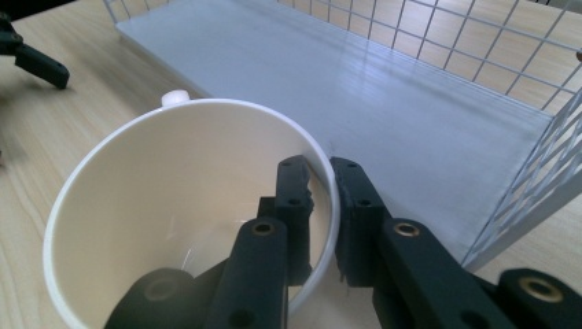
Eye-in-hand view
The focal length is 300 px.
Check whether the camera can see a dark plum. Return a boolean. False
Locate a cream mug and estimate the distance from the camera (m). column 170, row 206, 0.162 m
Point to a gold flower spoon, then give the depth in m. I don't see the gold flower spoon anywhere in the frame.
